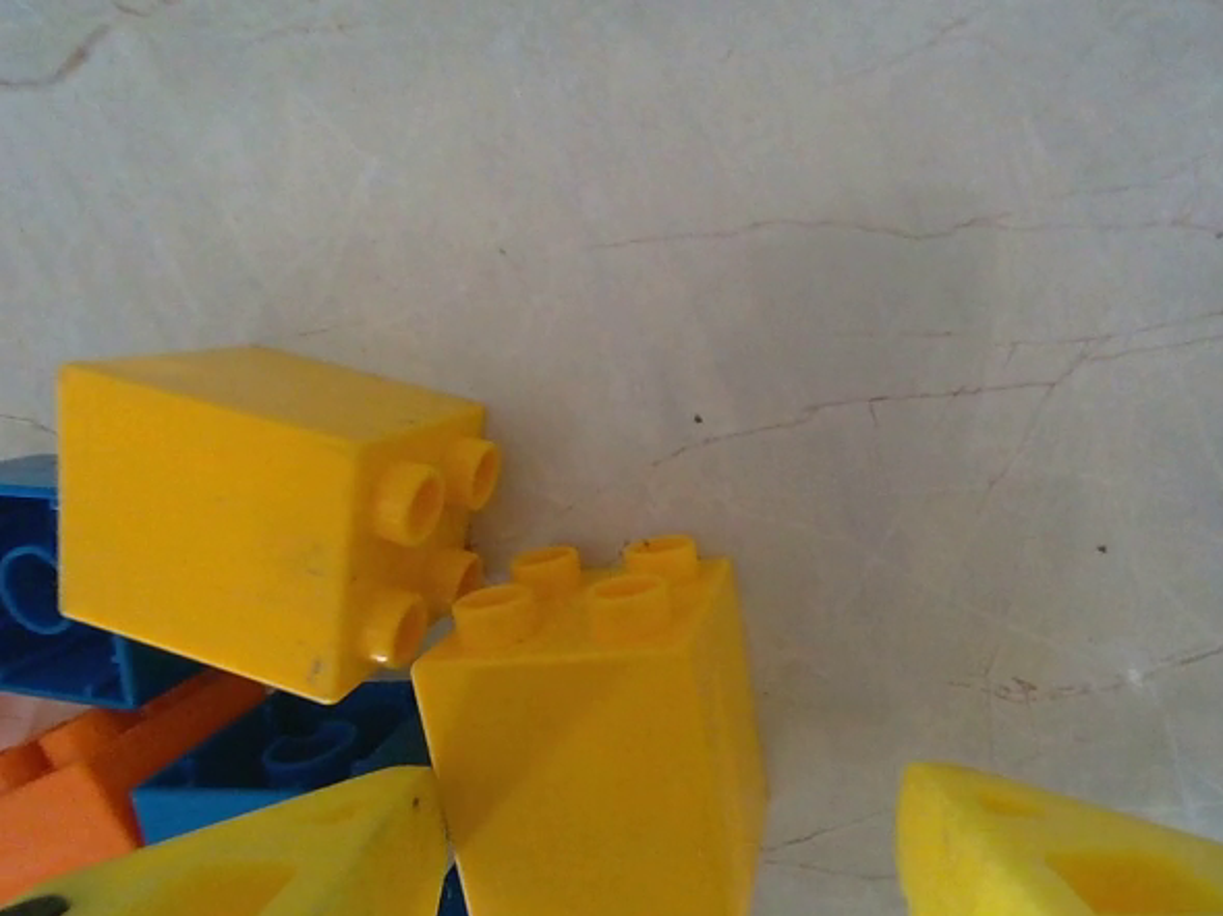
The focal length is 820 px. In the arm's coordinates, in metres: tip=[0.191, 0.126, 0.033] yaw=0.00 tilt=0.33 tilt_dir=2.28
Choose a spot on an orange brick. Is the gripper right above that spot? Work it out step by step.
Orange brick: at (83, 798)
Spot straight below the gripper: (666, 807)
Error right in the image ≈ -0.077 m
Error up in the image ≈ -0.006 m
Image right, in the arm's axes = (cos(yaw), sin(yaw)) = (cos(0.00), sin(0.00)) = (1.000, 0.000)
Image up, in the arm's axes = (-sin(yaw), cos(yaw)) = (0.000, 1.000)
Move = error right × image right + error up × image up = -0.077 × (1.000, 0.000) + (-0.006) × (0.000, 1.000) = (-0.077, -0.006) m
New position = tip + move = (0.191, 0.126) + (-0.077, -0.006) = (0.114, 0.120) m
Length of the move = √((-0.077)² + (-0.006)²) = 0.077 m
Lined up (within 0.02 m)? 0.077 ≥ 0.02, so no
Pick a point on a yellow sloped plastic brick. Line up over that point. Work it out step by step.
Yellow sloped plastic brick: at (591, 767)
Spot straight below the gripper: (666, 807)
Error right in the image ≈ -0.007 m
Error up in the image ≈ 0.008 m
Image right, in the arm's axes = (cos(yaw), sin(yaw)) = (cos(0.00), sin(0.00)) = (1.000, 0.000)
Image up, in the arm's axes = (-sin(yaw), cos(yaw)) = (0.000, 1.000)
Move = error right × image right + error up × image up = -0.007 × (1.000, 0.000) + 0.008 × (0.000, 1.000) = (-0.007, 0.008) m
New position = tip + move = (0.191, 0.126) + (-0.007, 0.008) = (0.184, 0.134) m
Length of the move = √((-0.007)² + 0.008²) = 0.011 m
Already lined up (within 0.02 m)? 0.011 < 0.02, so yes
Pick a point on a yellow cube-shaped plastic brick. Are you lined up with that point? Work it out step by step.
Yellow cube-shaped plastic brick: at (270, 508)
Spot straight below the gripper: (666, 807)
Error right in the image ≈ -0.042 m
Error up in the image ≈ 0.035 m
Image right, in the arm's axes = (cos(yaw), sin(yaw)) = (cos(0.00), sin(0.00)) = (1.000, 0.000)
Image up, in the arm's axes = (-sin(yaw), cos(yaw)) = (0.000, 1.000)
Move = error right × image right + error up × image up = -0.042 × (1.000, 0.000) + 0.035 × (0.000, 1.000) = (-0.042, 0.035) m
New position = tip + move = (0.191, 0.126) + (-0.042, 0.035) = (0.149, 0.161) m
Length of the move = √((-0.042)² + 0.035²) = 0.055 m
Lined up (within 0.02 m)? 0.055 ≥ 0.02, so no
